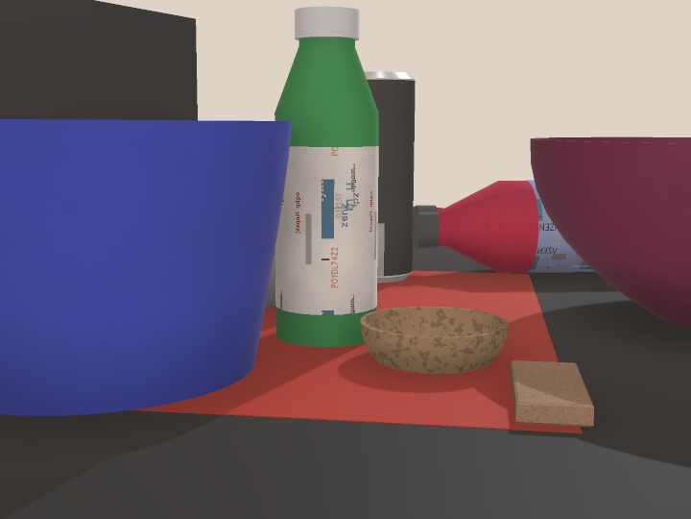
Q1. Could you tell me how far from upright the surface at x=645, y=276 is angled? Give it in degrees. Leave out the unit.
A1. 44

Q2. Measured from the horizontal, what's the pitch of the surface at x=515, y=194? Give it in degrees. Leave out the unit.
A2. 41

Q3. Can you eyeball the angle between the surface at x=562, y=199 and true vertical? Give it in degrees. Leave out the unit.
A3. 24

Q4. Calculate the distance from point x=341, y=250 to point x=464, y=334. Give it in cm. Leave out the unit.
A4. 7

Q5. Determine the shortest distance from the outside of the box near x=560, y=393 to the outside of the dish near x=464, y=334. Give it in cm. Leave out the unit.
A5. 1

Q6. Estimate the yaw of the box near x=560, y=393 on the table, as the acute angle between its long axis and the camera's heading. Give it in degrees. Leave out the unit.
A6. 8

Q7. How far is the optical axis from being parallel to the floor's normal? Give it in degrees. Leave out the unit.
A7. 82

